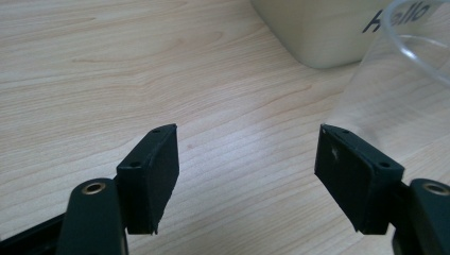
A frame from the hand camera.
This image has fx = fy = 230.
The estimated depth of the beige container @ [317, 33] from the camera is 7.6 in.
